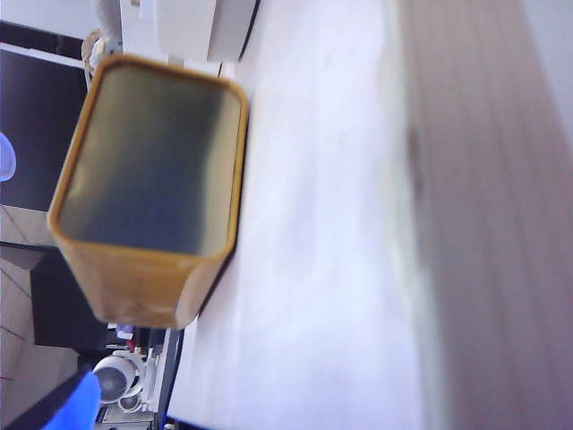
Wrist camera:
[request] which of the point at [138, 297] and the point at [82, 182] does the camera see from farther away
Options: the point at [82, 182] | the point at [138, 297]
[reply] the point at [138, 297]
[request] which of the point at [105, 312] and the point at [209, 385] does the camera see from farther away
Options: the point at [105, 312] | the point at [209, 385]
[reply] the point at [105, 312]
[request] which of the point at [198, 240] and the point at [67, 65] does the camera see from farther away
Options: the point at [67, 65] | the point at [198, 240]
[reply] the point at [67, 65]
